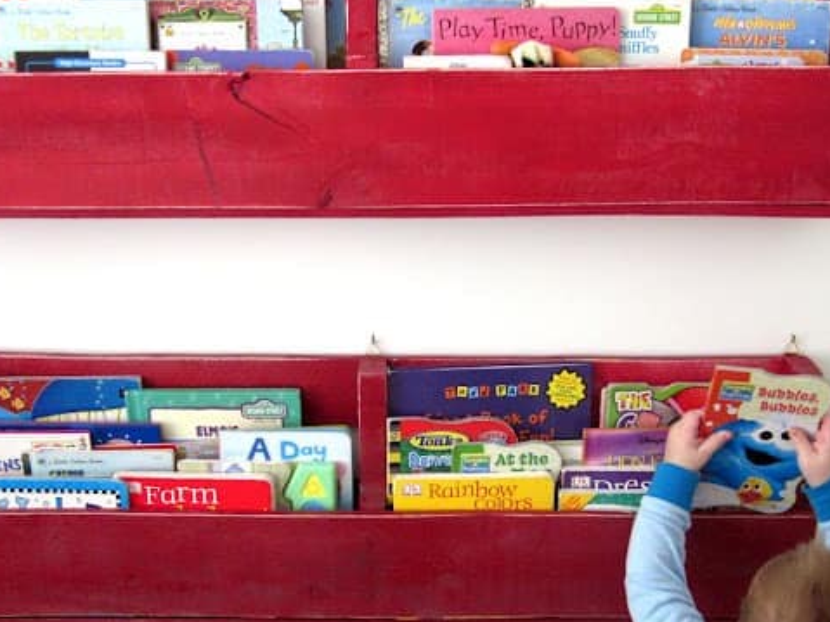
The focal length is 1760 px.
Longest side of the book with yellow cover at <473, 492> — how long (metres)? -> 0.18 meters
